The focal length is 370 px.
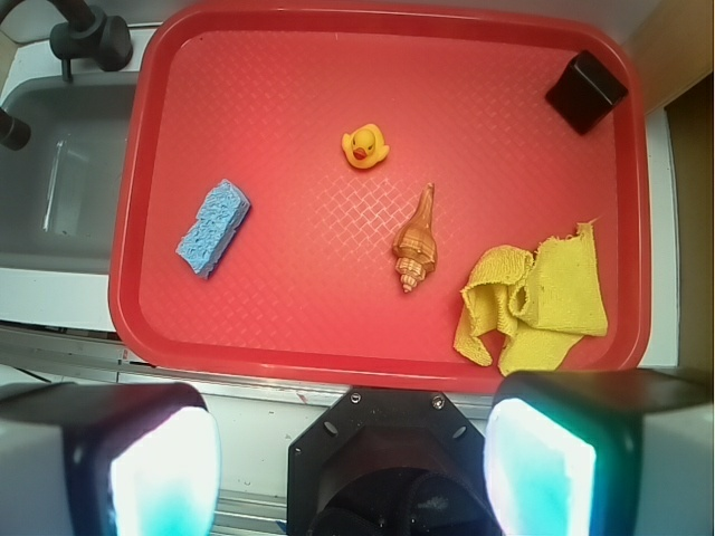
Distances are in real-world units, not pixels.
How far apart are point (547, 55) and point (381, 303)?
0.854 feet

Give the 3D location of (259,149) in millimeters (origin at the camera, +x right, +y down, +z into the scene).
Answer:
(-67, -104, 305)

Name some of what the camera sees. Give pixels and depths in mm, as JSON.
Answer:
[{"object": "tray", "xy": [158, 168], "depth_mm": 308}, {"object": "black box", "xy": [587, 92], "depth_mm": 258}]

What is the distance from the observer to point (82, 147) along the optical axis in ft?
1.04

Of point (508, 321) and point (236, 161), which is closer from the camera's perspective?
point (508, 321)

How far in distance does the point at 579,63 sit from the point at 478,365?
0.24 m

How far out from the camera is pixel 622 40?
0.948ft

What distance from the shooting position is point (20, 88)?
32.6 centimetres

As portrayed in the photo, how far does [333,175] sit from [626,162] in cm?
24.0

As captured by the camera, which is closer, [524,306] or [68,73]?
[524,306]

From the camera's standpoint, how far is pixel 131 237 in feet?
0.96

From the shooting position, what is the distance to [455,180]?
0.968 feet

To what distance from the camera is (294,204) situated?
299mm

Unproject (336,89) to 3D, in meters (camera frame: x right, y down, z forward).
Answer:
(-0.002, -0.155, 0.306)

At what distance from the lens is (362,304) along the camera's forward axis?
0.29 meters

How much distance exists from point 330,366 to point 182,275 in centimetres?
14.1

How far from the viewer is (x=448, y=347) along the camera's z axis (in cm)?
28.4
